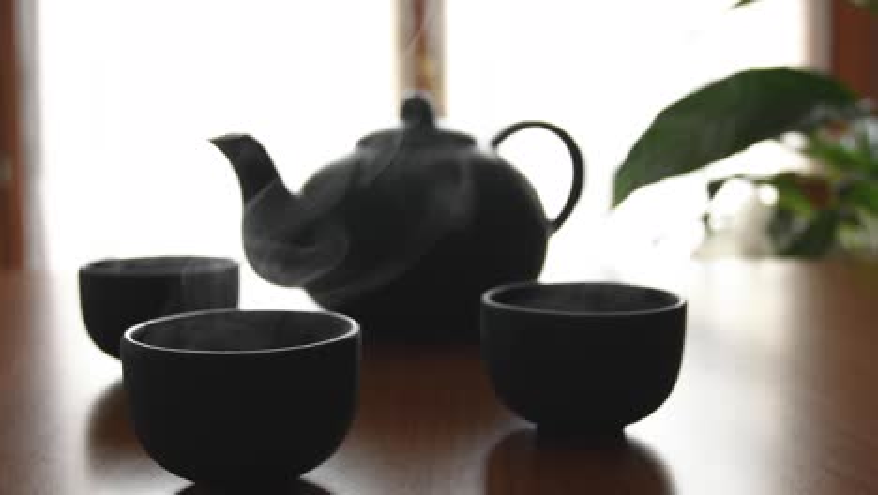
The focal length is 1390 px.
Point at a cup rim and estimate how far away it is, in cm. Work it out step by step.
Position in the image: (239, 353)
Opposite edges: (122, 336), (359, 329)
Size in pixels = √((359 - 122)² + (336 - 329)²) = 237 px
Actual size ≈ 9.1 cm
Distance from the camera = focal length · actual size / size in pixels = 1390 · 9.1 / 237 = 53.4 cm
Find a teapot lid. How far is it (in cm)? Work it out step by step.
Position in the image: (417, 128)
Opposite edges: (357, 143), (471, 137)
Size in pixels = √((471 - 357)² + (143 - 137)²) = 114 px
Actual size ≈ 6.7 cm
Distance from the camera = focal length · actual size / size in pixels = 1390 · 6.7 / 114 = 81.7 cm
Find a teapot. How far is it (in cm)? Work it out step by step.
Position in the image: (400, 225)
Opposite edges: (246, 225), (569, 214)
Size in pixels = √((569 - 246)² + (225 - 214)²) = 323 px
Actual size ≈ 17.7 cm
Distance from the camera = focal length · actual size / size in pixels = 1390 · 17.7 / 323 = 76.2 cm
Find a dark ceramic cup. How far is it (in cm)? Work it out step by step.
Position in the image: (242, 392)
Opposite edges: (128, 398), (357, 387)
Size in pixels = √((357 - 128)² + (398 - 387)²) = 229 px
Actual size ≈ 8.5 cm
Distance from the camera = focal length · actual size / size in pixels = 1390 · 8.5 / 229 = 51.6 cm
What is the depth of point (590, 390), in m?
0.58
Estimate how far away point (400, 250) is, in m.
0.75
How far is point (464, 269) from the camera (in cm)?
76.0
